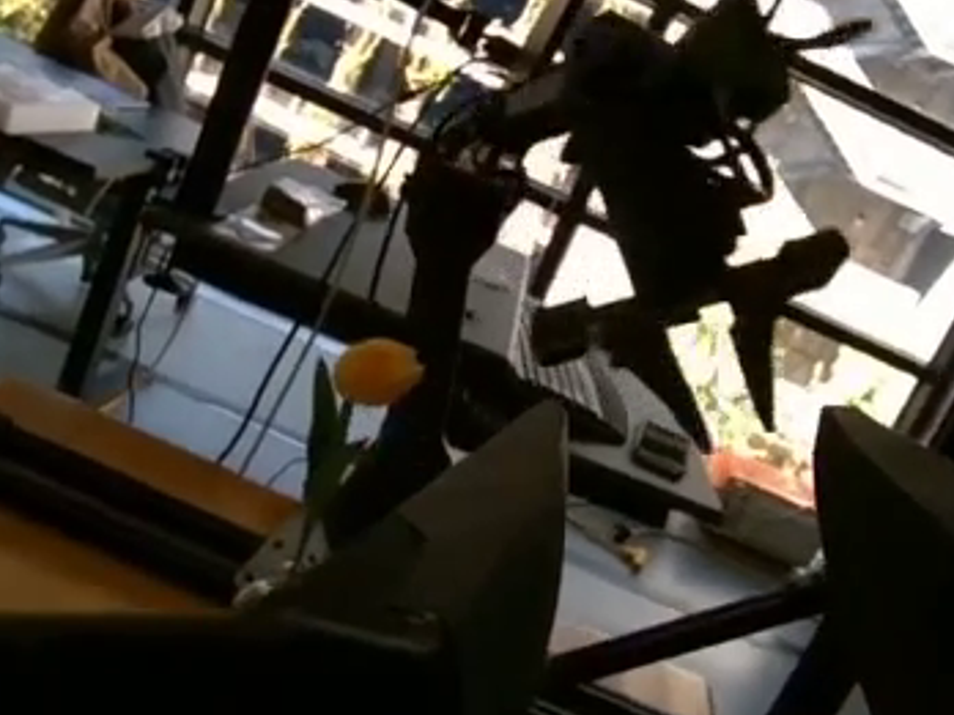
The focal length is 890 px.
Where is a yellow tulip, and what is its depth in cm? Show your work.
Pixel: (376, 368)
Edges: (335, 373), (420, 373)
Size in the image = 420 - 335 = 85 px
Real size ≈ 4.5 cm
Depth = focal length · real size / size in the image = 890 · 4.5 / 85 = 47.1 cm
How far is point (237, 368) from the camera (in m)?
2.95
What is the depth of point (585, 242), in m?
3.50
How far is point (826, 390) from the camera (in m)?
3.73
